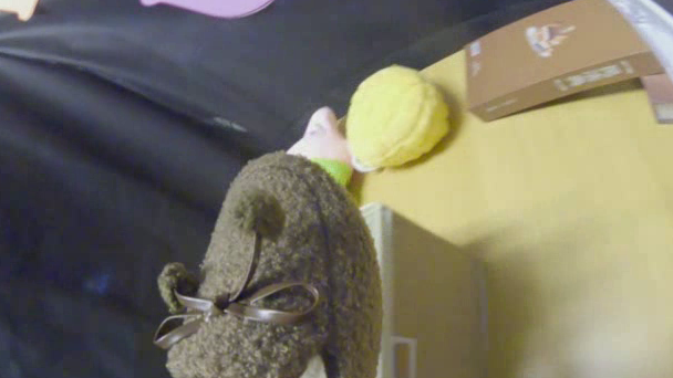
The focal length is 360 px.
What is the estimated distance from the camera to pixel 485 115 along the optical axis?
46.7 centimetres

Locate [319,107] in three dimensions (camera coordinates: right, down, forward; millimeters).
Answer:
(-51, -278, 1051)

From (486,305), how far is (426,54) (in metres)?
0.747

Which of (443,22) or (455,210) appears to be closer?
(455,210)

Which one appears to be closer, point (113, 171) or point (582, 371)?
point (582, 371)

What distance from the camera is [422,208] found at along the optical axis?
491mm

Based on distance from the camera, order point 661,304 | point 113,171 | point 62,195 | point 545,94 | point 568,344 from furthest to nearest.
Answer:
point 113,171
point 62,195
point 545,94
point 568,344
point 661,304

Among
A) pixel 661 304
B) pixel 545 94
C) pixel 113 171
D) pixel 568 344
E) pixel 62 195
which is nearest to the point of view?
pixel 661 304

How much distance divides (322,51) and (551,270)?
31.36 inches

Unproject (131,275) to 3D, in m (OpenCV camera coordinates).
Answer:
(-0.477, 0.196, 0.724)

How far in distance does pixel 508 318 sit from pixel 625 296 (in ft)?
0.419

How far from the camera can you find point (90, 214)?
728mm

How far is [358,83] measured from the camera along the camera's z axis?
0.965 metres

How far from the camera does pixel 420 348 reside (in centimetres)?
23.5

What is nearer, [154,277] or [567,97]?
[567,97]

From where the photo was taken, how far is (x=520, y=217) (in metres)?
0.371

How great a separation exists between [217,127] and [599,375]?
1.166 meters

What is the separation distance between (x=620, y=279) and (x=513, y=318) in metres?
0.123

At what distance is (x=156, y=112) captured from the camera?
994 millimetres

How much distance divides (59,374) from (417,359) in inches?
28.03

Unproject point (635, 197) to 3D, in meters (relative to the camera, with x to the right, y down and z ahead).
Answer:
(0.294, -0.017, 0.276)

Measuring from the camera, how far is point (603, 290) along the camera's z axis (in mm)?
259

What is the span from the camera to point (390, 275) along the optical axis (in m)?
0.251
